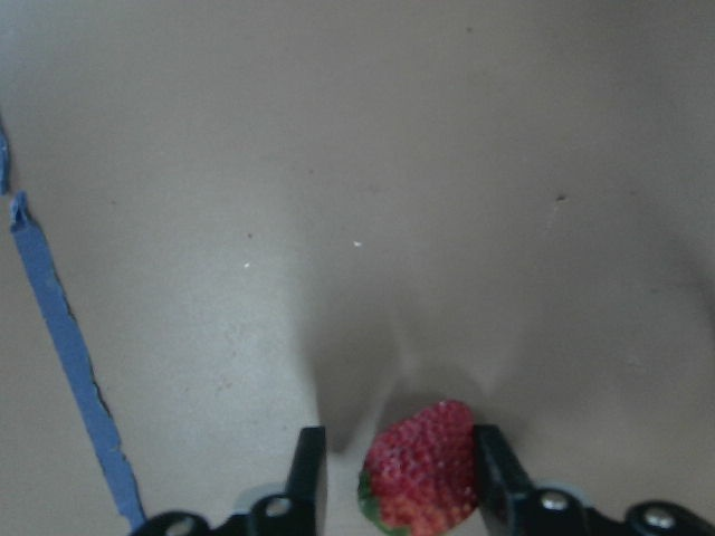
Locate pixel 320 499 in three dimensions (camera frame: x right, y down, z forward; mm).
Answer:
(-10, 60, 134)

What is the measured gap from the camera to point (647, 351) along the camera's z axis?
149 millimetres

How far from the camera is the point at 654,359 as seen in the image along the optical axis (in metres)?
0.149

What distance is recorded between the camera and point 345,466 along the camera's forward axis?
162 mm

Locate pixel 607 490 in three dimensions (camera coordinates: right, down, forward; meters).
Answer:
(0.075, 0.067, 0.157)

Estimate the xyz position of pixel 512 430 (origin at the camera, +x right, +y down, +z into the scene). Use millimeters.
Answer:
(46, 48, 156)

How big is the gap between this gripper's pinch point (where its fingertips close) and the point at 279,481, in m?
0.039

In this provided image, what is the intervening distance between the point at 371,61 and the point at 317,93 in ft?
0.055

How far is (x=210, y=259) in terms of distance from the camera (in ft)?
0.503

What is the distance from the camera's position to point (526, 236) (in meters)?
0.145

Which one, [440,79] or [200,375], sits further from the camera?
[200,375]

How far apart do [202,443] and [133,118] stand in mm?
101

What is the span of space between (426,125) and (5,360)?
0.149 metres

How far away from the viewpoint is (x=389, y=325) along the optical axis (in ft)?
0.501

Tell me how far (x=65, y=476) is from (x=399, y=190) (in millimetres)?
143

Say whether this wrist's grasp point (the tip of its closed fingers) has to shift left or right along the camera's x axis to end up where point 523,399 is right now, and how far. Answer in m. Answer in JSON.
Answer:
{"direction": "right", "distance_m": 0.037}

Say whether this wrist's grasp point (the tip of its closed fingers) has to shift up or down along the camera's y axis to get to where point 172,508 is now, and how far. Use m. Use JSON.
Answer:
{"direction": "down", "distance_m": 0.020}

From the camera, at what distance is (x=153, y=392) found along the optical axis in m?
0.162

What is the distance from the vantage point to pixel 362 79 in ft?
0.463

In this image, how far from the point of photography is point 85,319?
15.9cm

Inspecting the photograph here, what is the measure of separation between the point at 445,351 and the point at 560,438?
4.4cm

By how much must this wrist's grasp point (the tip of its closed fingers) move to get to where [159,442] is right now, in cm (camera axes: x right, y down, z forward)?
(-7.6, -0.3, 0.4)

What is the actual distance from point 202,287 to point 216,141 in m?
0.043
